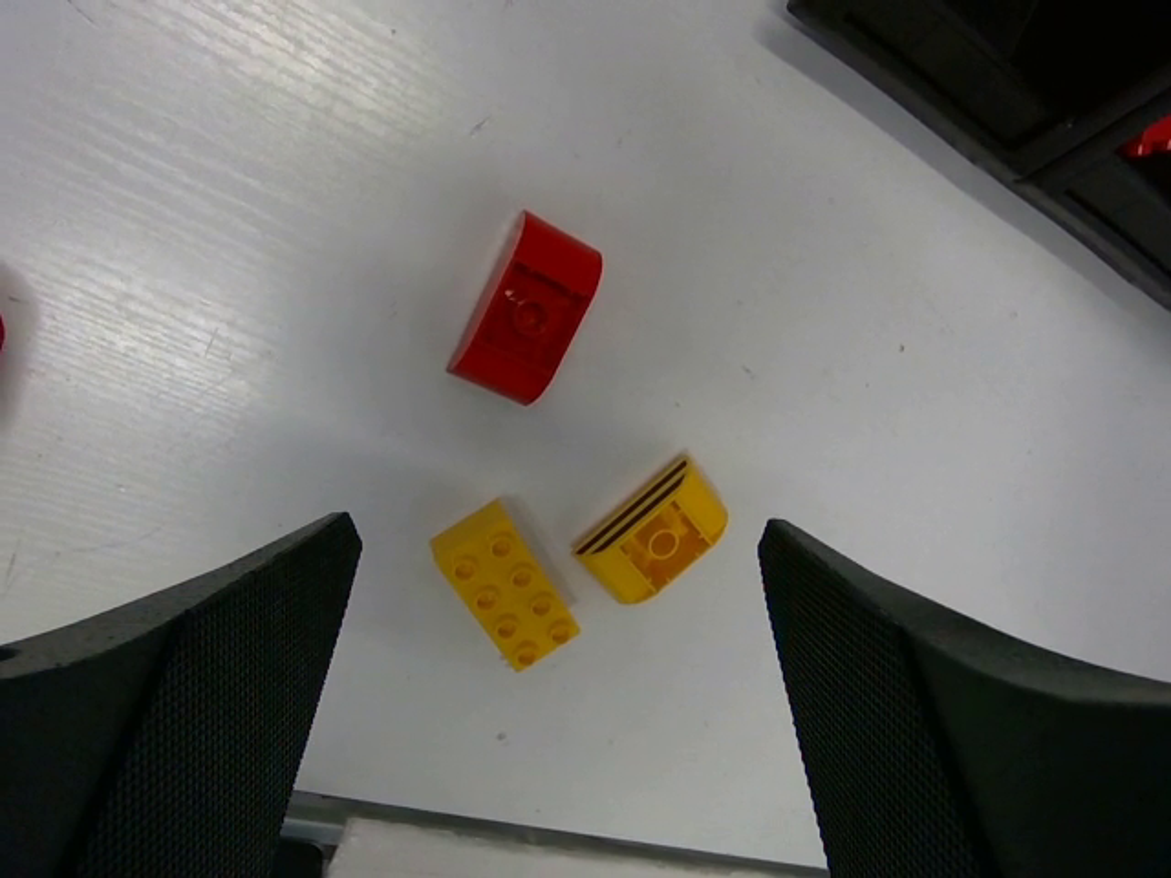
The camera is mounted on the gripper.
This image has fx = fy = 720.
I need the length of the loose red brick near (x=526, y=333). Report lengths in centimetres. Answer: About 5.9 cm.
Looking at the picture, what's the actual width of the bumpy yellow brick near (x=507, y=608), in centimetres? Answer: About 3.2 cm.
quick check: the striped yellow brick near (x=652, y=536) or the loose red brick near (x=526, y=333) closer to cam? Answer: The loose red brick.
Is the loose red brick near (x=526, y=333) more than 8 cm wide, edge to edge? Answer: No.
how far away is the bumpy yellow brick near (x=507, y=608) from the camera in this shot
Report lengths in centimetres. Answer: About 27.9 cm.
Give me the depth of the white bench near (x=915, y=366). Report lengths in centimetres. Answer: About 32.3 cm.
